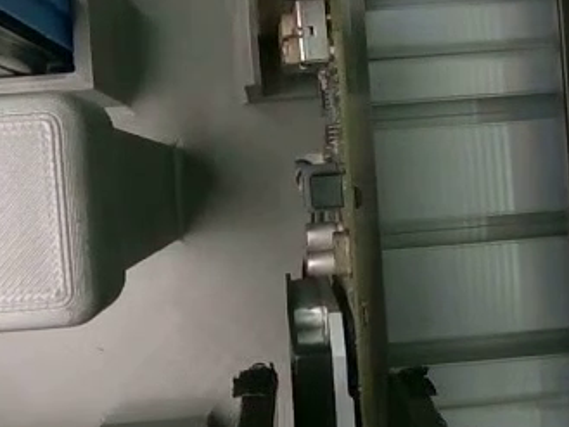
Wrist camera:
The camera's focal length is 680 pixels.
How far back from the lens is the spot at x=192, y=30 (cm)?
It's about 21.7 centimeters away.

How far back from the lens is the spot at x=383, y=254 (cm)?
Estimated at 22.7 centimeters.

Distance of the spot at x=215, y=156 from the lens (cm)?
The spot at x=215, y=156 sits about 22.0 centimeters away.

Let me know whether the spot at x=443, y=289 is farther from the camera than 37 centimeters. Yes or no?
no

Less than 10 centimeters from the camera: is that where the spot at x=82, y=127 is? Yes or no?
yes

